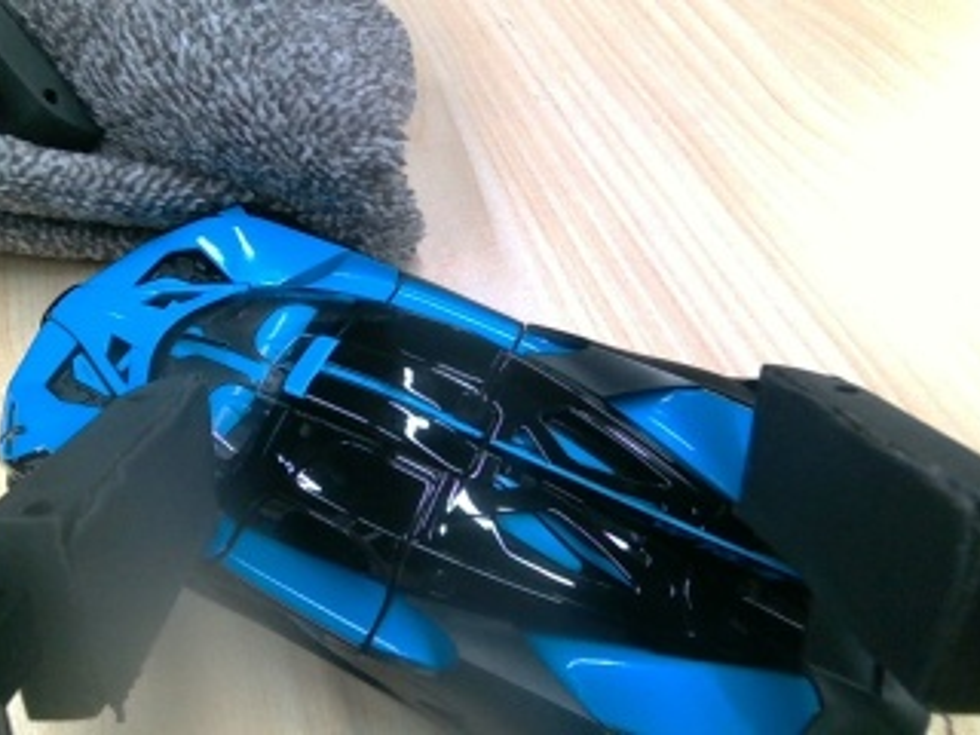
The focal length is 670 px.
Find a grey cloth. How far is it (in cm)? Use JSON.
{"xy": [249, 96], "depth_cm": 12.4}
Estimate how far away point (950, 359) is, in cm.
14.5
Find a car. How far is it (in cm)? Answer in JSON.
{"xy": [482, 534], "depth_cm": 8.3}
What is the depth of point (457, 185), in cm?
17.6
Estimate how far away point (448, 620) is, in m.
0.079
